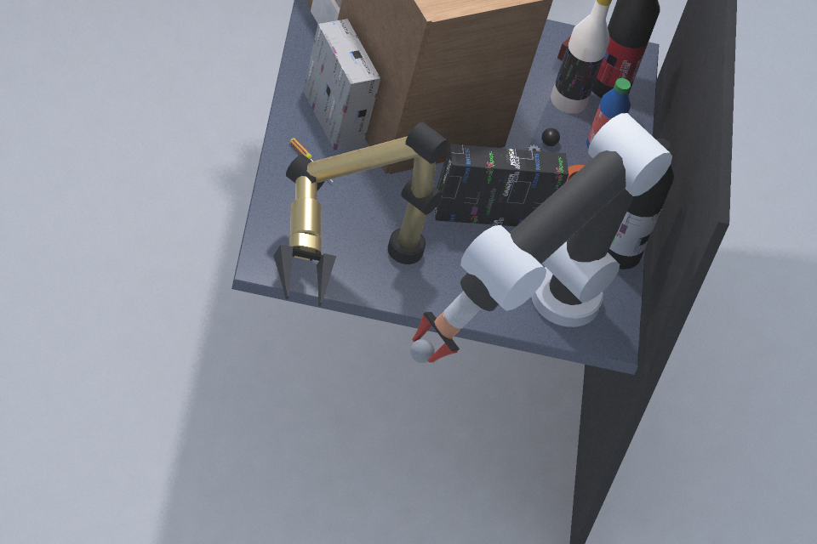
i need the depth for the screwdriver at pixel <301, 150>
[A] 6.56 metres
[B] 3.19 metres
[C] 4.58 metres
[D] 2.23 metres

[C]

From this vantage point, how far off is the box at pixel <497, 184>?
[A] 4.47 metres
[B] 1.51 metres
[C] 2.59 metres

[A]

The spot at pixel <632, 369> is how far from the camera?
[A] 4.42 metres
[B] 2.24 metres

[A]

